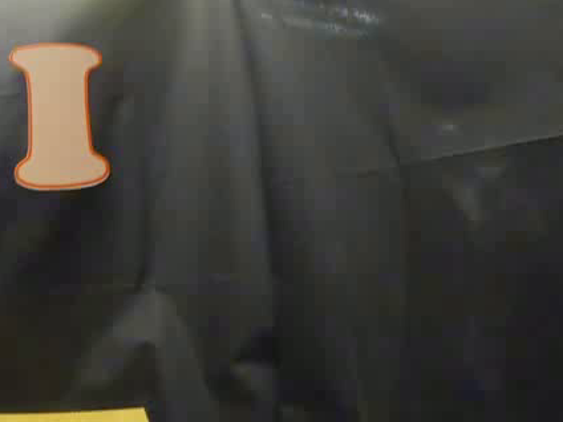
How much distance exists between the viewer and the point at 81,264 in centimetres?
62.4

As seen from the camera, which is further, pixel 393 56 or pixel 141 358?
pixel 393 56

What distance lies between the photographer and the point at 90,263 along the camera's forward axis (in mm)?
631

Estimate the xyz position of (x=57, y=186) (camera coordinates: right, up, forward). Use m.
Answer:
(-0.346, 0.053, 0.621)

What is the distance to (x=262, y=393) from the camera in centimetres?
67.5

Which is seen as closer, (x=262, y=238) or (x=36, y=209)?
(x=36, y=209)

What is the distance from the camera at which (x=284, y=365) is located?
0.693m

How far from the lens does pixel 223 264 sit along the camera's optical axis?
2.308 feet

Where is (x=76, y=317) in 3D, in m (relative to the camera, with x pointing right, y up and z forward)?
(-0.316, -0.191, 0.604)

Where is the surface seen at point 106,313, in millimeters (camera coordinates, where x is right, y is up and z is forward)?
(-273, -187, 630)

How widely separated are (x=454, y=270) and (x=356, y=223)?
0.174 metres

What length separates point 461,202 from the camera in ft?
2.038

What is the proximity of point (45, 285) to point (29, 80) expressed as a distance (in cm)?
41.6

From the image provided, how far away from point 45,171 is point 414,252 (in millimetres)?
589

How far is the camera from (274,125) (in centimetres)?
74.8

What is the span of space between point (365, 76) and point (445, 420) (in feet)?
2.064

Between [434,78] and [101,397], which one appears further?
[434,78]

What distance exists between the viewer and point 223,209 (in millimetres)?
722

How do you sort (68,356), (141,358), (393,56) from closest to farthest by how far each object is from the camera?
(68,356) → (141,358) → (393,56)

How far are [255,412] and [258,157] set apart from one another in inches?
19.51

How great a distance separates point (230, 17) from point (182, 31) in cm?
11.1

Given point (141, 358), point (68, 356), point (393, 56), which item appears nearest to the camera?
point (68, 356)

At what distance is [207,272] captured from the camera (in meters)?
0.696
